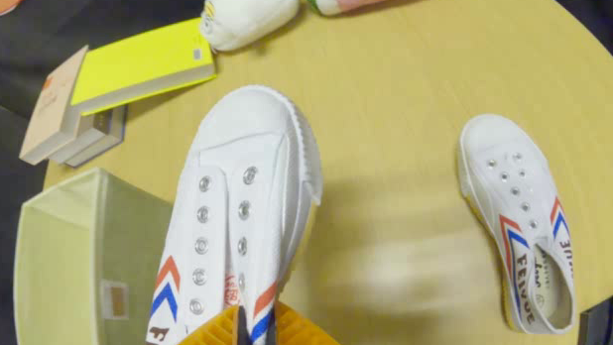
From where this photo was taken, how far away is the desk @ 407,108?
14.5 in
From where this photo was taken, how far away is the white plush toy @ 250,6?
16.7 in
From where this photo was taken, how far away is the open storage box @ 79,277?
13.3 in
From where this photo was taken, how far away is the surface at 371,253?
12.3 in
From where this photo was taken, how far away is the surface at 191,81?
19.6 in
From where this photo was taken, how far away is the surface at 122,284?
9.3 in
